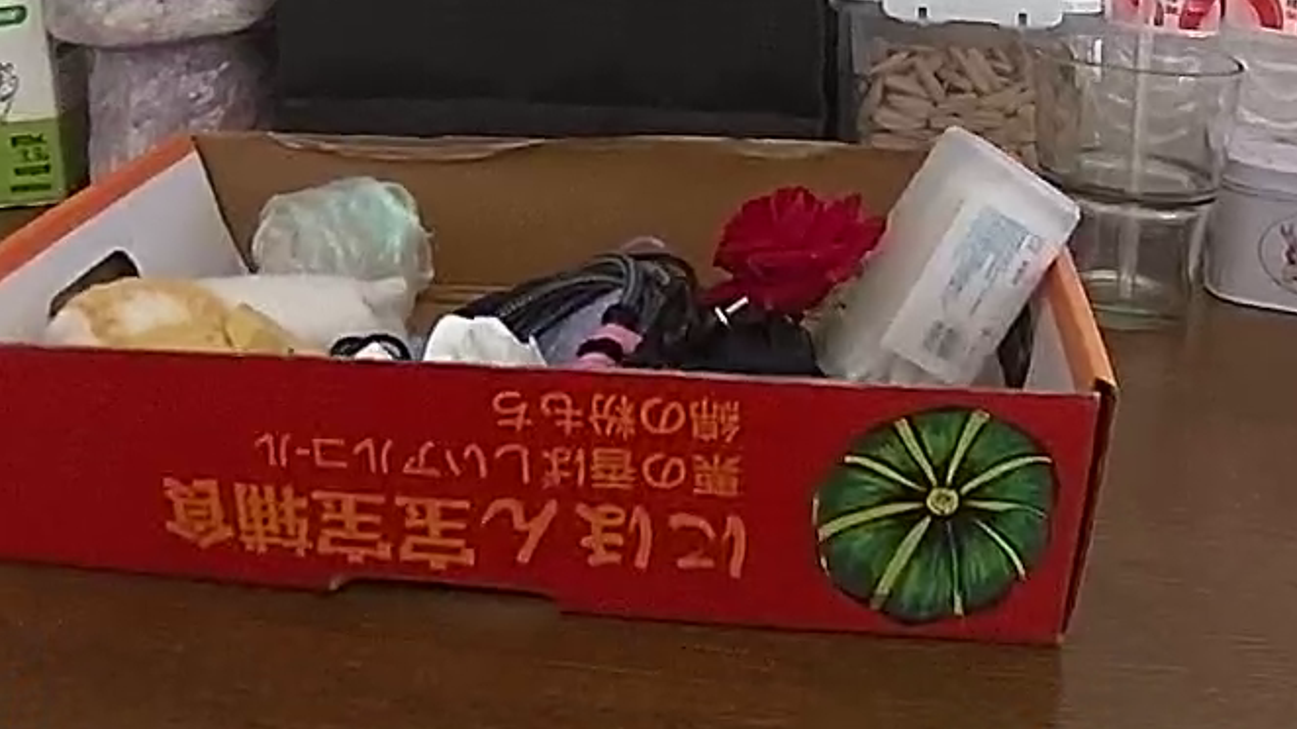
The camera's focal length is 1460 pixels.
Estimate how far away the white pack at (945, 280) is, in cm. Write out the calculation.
True size: about 4.6 cm
Edge pixels: (878, 243), (1018, 320)
Size in pixels = sqrt((1018 - 878)^2 + (320 - 243)^2) = 160 px
Depth = focal length * true size / size in pixels = 1460 * 4.6 / 160 = 42.0 cm
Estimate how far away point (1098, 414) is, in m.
0.320
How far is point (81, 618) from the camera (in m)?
0.383
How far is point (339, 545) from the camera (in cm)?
38.0
